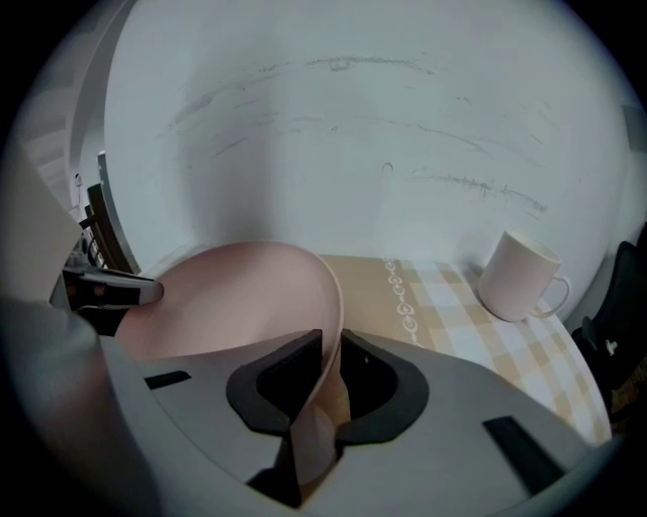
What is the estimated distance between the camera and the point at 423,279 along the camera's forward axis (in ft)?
0.634

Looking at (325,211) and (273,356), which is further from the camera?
(325,211)

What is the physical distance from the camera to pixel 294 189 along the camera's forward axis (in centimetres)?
21.1

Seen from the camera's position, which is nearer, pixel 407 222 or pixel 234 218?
pixel 407 222

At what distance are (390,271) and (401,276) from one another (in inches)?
0.69

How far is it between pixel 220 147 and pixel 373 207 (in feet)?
0.871

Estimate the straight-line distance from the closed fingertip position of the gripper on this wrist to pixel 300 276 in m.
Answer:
0.069

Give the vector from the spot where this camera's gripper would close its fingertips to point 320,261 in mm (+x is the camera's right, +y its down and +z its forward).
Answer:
(-1, -49, 51)

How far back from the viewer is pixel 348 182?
0.643 feet

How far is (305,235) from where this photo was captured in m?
0.246

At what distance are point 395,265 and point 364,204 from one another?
0.103 m

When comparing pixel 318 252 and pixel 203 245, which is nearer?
pixel 318 252

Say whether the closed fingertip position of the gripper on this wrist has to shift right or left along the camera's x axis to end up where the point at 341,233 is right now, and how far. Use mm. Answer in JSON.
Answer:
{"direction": "right", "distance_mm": 26}

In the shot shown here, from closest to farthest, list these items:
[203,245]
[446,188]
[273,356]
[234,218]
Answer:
[273,356] < [446,188] < [234,218] < [203,245]

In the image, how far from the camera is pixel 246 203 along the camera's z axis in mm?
233

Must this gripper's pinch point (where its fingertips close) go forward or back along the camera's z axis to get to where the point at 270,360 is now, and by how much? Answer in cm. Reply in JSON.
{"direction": "back", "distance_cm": 4.4}

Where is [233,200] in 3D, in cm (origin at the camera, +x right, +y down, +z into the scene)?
(-16.8, -9.9, 23.3)

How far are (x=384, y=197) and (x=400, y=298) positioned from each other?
0.136 meters

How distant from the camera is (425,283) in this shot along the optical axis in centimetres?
18.6

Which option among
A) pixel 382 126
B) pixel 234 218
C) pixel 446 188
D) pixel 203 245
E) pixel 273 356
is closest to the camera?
pixel 273 356

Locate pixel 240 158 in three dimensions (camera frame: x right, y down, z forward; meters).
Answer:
(-0.139, -0.155, 0.195)

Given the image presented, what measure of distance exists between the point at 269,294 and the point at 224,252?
0.099 metres

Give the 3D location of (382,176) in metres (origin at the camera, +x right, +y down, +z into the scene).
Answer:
(0.072, -0.108, 0.184)

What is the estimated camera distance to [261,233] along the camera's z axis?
257 mm

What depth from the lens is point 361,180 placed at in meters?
0.192

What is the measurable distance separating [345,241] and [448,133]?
0.218m

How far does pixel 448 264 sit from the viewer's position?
0.220 meters
